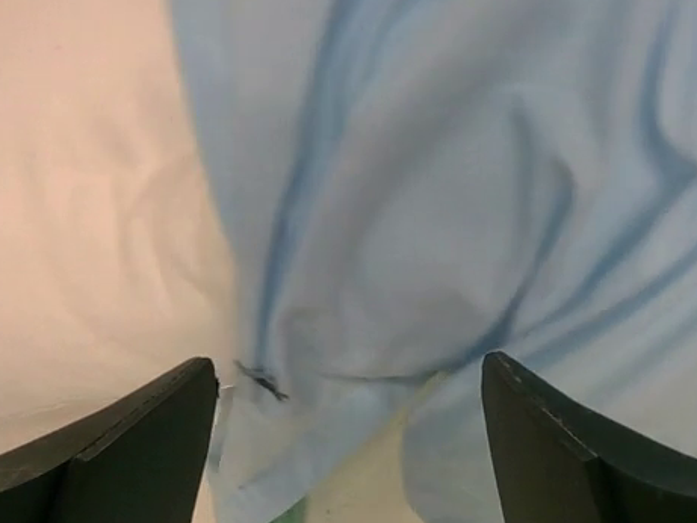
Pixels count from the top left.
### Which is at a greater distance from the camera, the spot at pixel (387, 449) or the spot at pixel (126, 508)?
the spot at pixel (387, 449)

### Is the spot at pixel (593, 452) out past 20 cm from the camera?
no

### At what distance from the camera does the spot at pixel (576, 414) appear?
approximately 9.7 cm

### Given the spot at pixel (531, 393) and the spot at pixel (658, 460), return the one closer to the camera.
the spot at pixel (658, 460)

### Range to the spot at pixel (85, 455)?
approximately 8.5 cm

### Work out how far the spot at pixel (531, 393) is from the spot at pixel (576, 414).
approximately 1.3 cm

